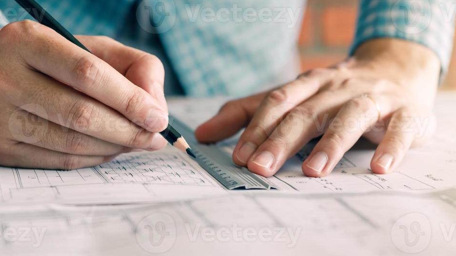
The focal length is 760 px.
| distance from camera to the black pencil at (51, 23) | 40.5 cm |
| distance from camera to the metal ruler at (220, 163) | 41.1 cm |
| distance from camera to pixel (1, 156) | 39.5 cm |
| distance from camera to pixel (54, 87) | 38.2 cm |
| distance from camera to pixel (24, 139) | 38.8 cm |
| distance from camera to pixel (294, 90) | 44.1 cm |
